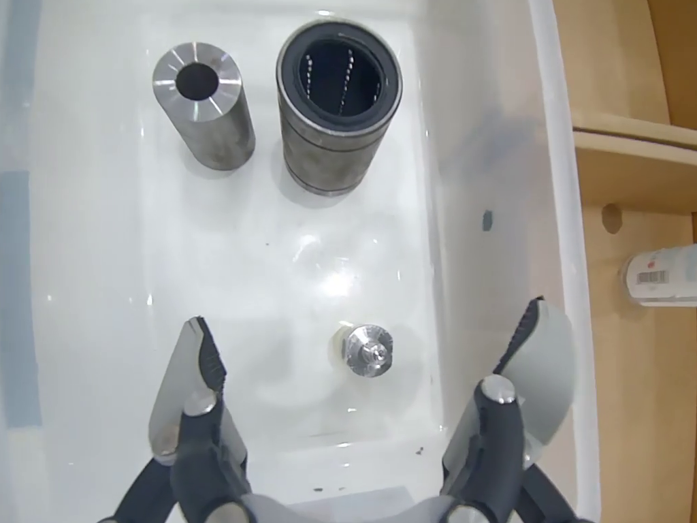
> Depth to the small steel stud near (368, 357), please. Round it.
16 cm
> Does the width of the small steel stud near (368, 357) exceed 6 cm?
no
